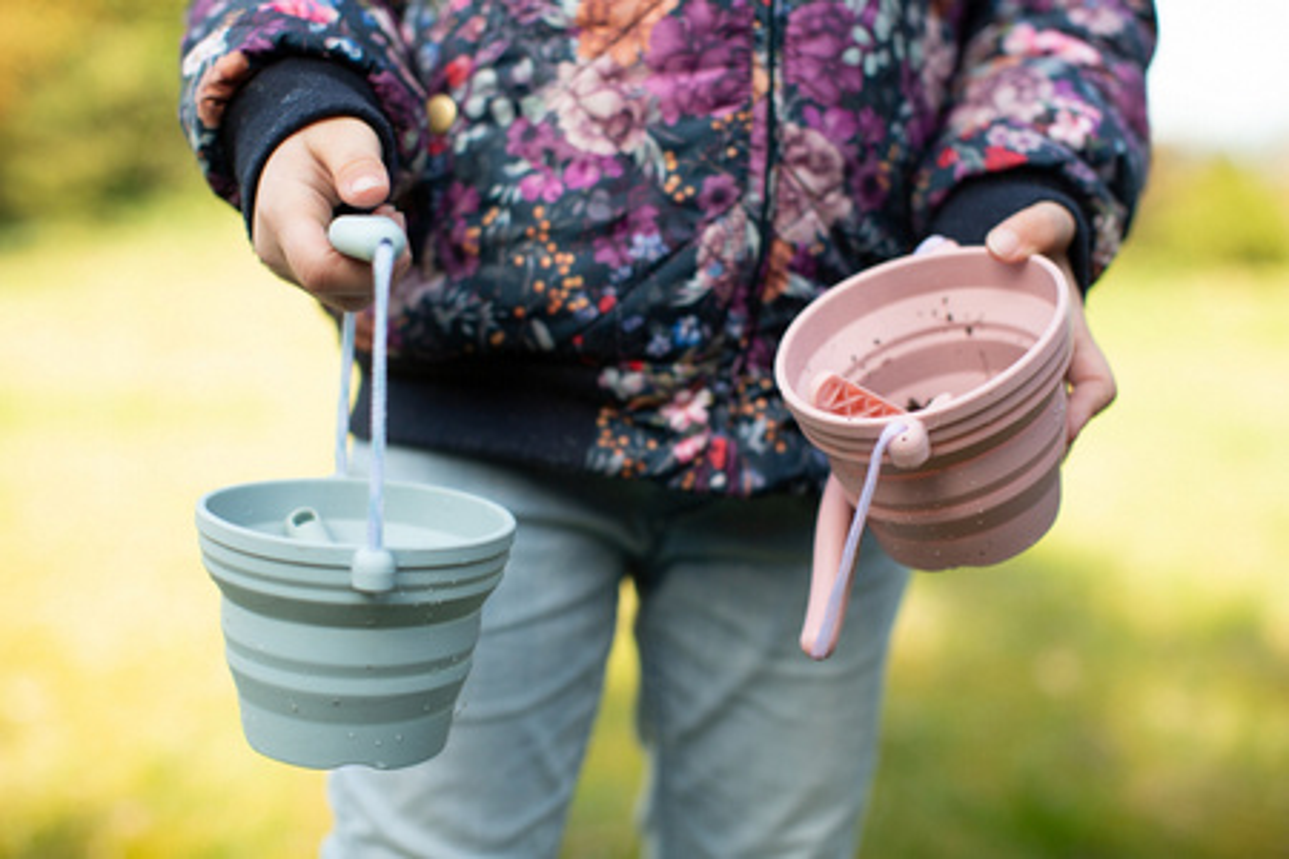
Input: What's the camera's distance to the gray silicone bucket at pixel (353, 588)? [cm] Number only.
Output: 84.8
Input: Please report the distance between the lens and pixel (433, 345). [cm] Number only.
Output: 104.2
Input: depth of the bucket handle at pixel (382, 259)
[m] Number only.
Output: 0.866
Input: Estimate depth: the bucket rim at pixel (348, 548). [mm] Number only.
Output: 843
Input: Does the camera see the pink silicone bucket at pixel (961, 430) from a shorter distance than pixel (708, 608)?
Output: Yes
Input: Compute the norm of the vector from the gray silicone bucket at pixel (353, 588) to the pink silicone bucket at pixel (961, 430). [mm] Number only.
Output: 257
